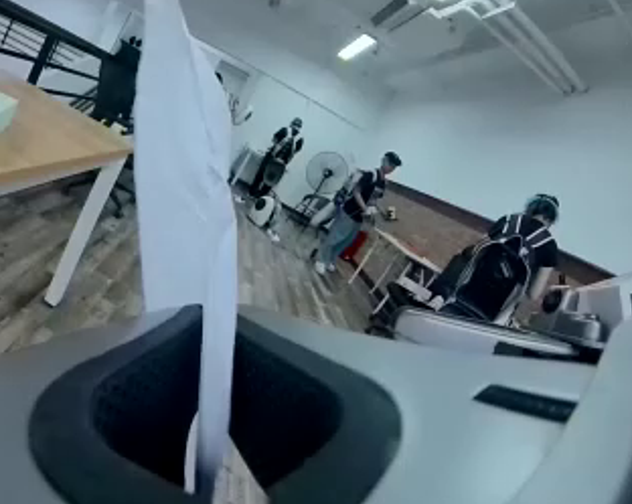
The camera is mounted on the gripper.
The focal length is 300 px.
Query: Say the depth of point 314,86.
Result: about 5114mm
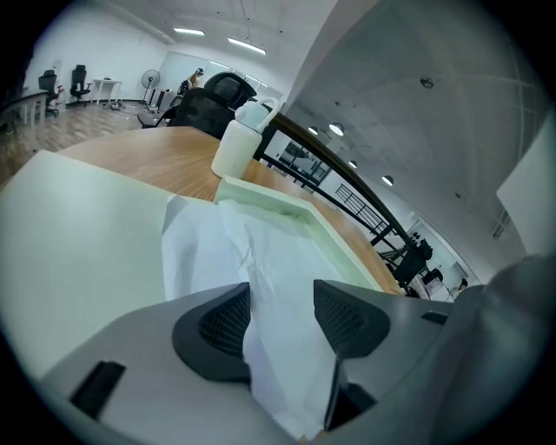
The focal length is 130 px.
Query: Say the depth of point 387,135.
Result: about 2802mm
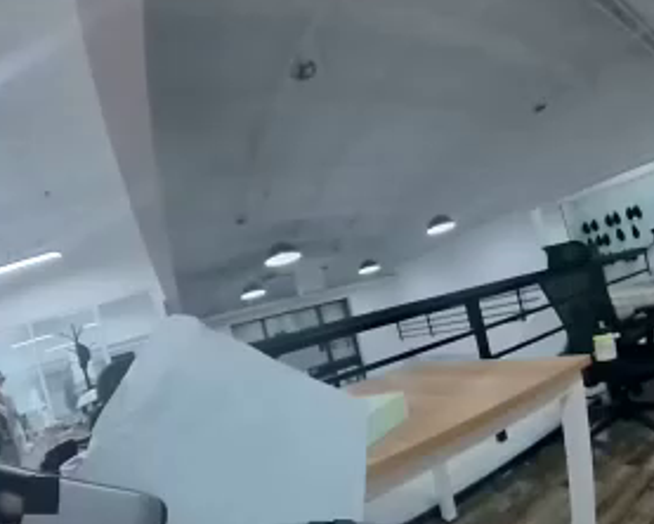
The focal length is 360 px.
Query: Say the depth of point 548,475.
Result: about 1371mm
